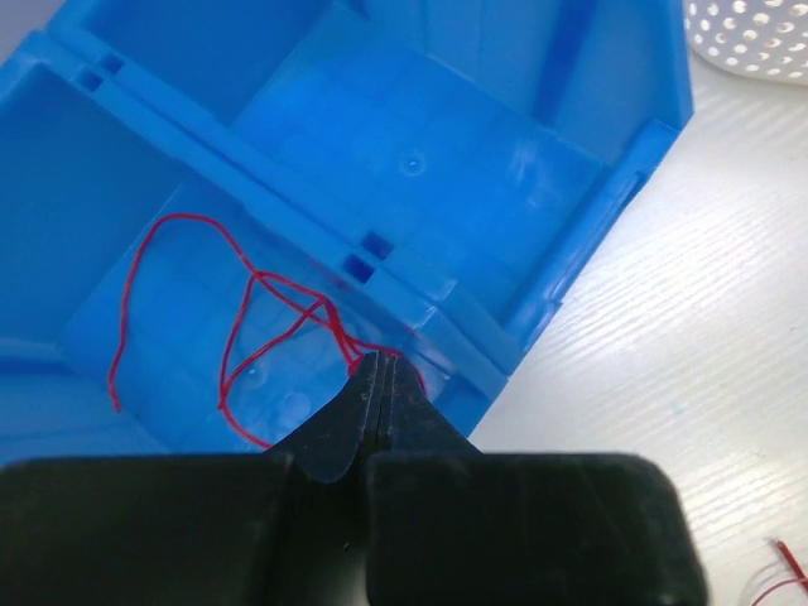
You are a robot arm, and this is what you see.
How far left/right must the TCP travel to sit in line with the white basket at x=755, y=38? 0.182 meters to the right
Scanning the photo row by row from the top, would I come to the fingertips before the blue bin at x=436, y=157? No
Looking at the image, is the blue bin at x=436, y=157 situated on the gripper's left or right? Right
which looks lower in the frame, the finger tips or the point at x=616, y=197 The finger tips
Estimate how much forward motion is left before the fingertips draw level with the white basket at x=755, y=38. 0.180 meters
